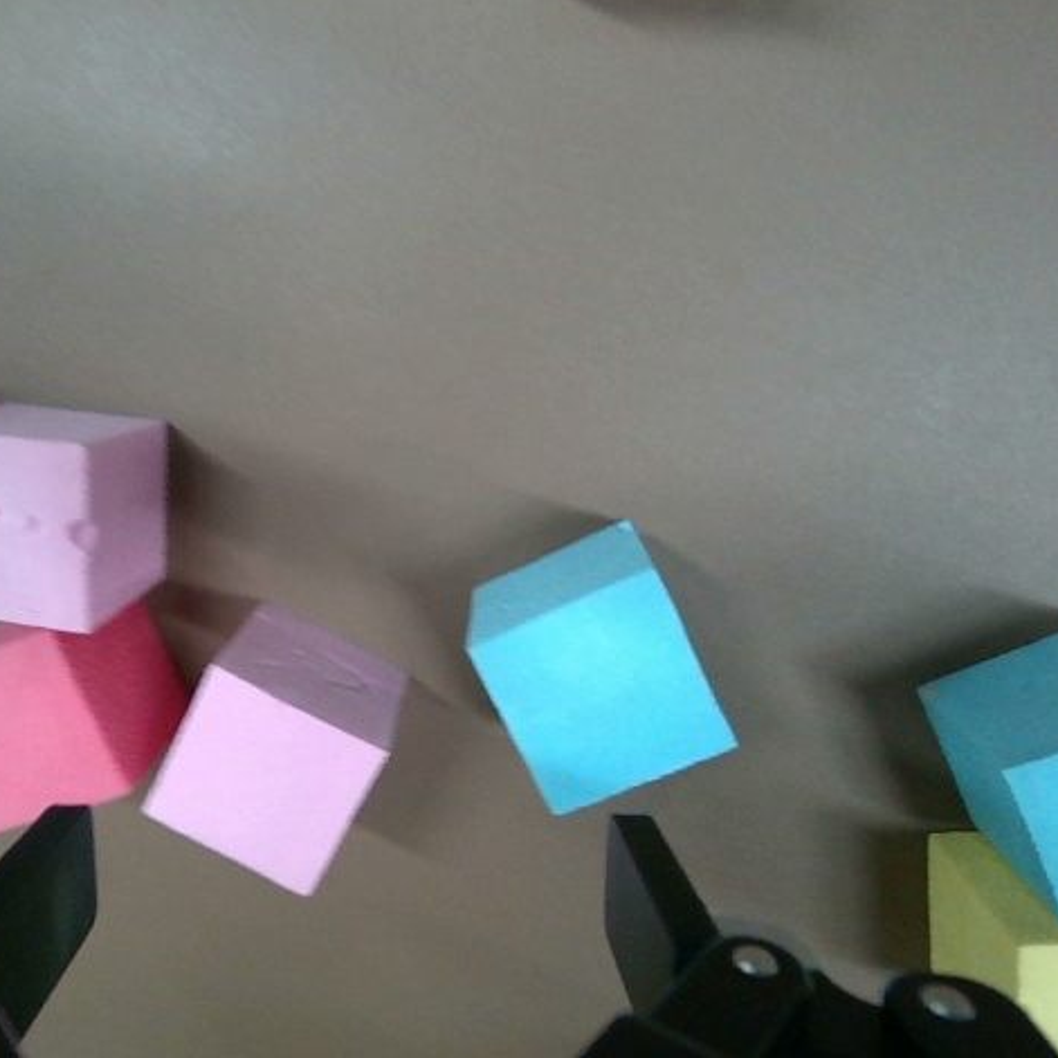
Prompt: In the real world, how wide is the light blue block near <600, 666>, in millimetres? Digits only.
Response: 59

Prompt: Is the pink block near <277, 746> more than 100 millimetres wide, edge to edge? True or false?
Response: False.

